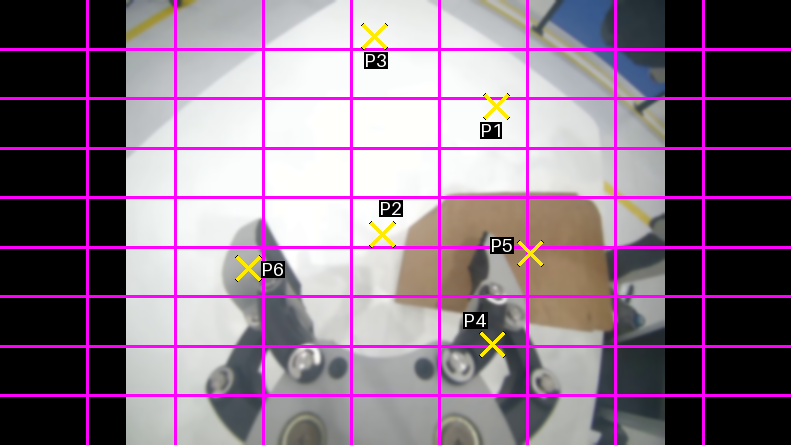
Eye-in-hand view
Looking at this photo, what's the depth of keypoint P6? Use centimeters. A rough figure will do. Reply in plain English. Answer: The estimated depth of keypoint P6 from the camera is 7 cm.
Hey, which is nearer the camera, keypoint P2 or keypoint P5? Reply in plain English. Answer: Of keypoint P2 and keypoint P5, nearest the camera position is keypoint P5.
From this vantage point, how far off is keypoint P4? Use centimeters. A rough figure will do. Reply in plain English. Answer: From where the picture was taken, keypoint P4 is about 6 cm away.
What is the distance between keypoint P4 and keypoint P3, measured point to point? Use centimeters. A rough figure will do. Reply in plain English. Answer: The distance separating keypoint P4 and keypoint P3 is roughly 43 cm.
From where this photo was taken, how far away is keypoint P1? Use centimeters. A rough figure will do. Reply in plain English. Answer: Seen from the camera, keypoint P1 lies at a depth of 34 cm.
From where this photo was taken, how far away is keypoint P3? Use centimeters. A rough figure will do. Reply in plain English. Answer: In this image, the depth of keypoint P3 is roughly 31 cm.
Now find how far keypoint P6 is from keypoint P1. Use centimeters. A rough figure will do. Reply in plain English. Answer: The vector from keypoint P1 to keypoint P6 has a length of 43 cm.
